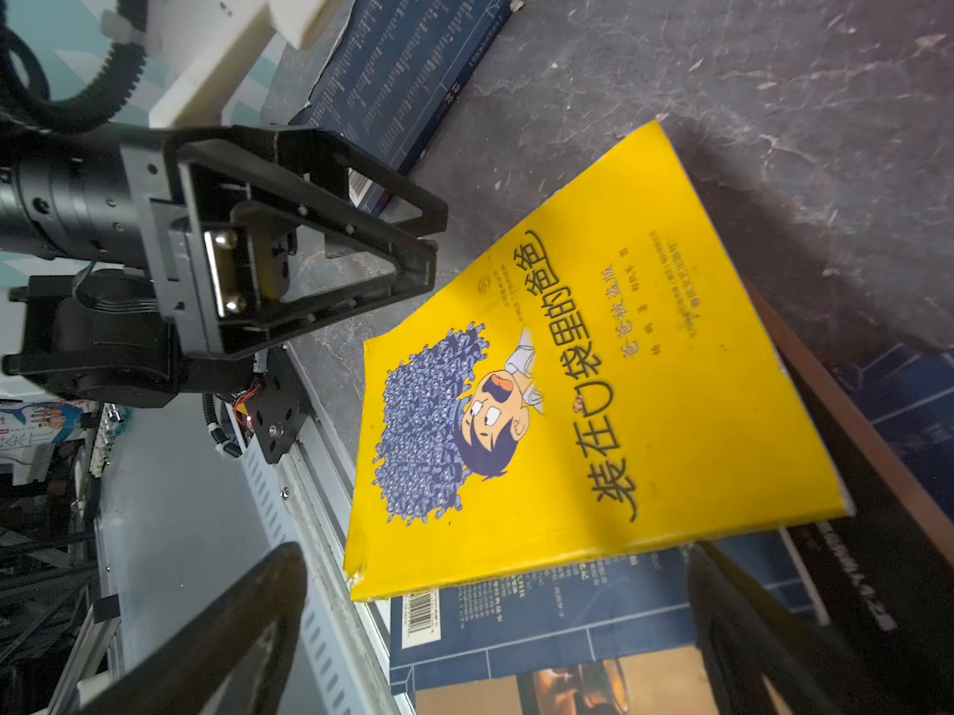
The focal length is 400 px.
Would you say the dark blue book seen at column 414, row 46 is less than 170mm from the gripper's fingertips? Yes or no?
No.

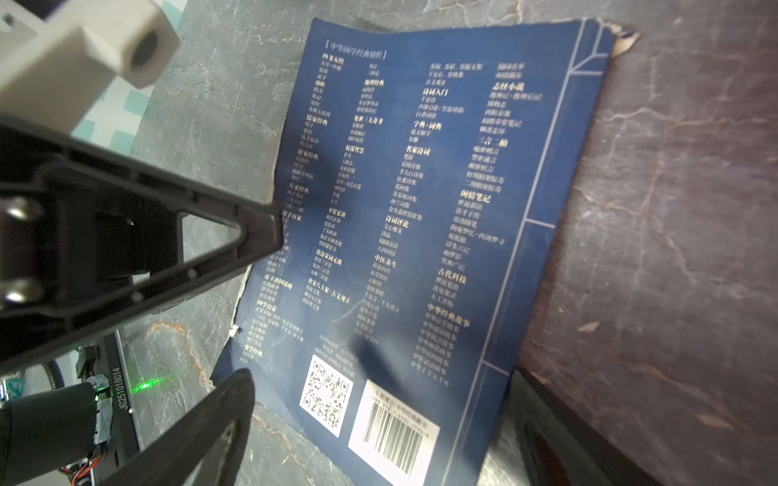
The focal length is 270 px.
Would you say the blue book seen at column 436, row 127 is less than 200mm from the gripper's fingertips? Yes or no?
Yes.

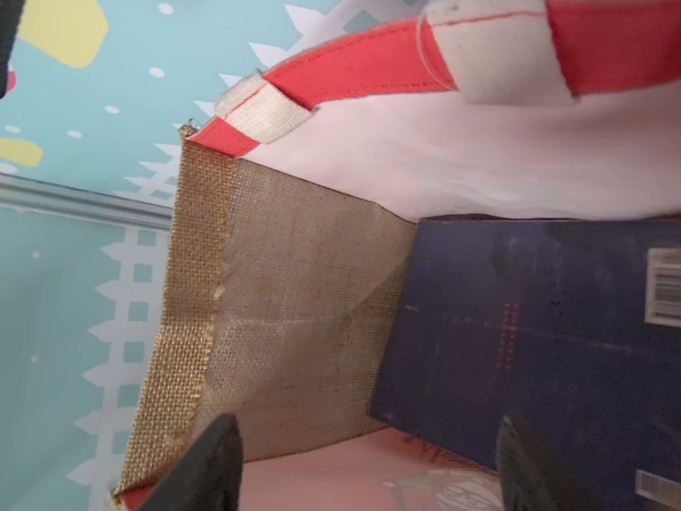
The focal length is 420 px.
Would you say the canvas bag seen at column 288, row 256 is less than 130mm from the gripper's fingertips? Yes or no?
No.

